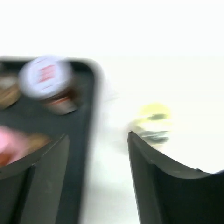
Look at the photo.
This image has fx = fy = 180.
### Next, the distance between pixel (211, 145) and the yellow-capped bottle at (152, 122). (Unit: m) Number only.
0.148

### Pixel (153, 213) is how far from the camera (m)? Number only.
0.087

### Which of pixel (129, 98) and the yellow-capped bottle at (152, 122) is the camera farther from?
pixel (129, 98)

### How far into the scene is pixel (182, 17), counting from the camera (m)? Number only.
0.363

